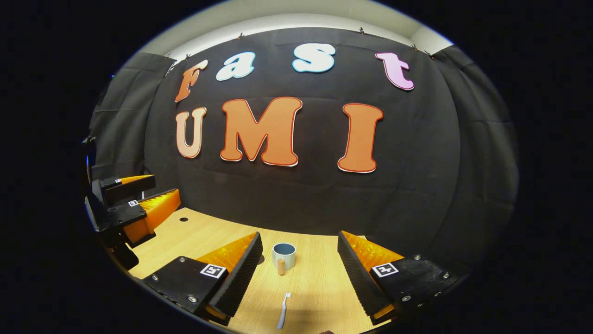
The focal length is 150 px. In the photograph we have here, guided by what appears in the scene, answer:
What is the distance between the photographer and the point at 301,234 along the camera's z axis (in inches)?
25.57

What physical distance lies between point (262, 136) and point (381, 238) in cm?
82.2

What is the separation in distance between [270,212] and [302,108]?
547 mm

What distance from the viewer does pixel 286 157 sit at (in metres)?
0.607

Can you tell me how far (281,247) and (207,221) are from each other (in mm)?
482

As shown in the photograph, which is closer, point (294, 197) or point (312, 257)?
point (312, 257)

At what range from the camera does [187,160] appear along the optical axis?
679 mm

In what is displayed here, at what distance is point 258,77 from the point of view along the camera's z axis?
55.9cm

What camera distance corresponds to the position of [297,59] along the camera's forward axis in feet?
1.727

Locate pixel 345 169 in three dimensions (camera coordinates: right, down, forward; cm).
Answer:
(19.8, -0.5, 59.4)

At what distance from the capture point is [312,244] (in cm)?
56.4

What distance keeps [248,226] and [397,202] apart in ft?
2.479

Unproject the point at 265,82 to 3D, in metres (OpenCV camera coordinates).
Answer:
(-0.149, -0.458, 0.562)

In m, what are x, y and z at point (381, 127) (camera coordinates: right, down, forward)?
(0.361, -0.213, 0.547)

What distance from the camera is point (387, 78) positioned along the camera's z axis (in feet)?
1.629

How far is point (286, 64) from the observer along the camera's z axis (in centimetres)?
53.5

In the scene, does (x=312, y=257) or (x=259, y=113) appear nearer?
(x=312, y=257)

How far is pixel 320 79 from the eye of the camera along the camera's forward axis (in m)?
0.536

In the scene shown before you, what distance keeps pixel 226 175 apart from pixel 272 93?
0.480 metres

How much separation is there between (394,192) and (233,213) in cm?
80.8
